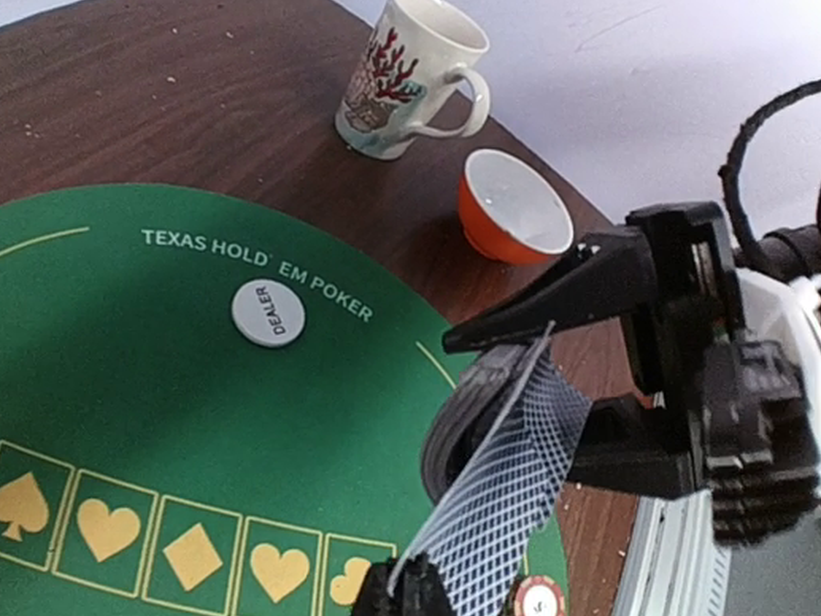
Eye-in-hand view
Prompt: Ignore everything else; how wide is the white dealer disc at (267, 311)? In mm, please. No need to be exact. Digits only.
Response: 46

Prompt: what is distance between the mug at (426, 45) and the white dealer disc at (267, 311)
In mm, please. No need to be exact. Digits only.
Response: 232

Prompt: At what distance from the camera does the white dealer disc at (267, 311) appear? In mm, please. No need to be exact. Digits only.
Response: 327

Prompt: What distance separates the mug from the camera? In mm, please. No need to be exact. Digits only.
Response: 372

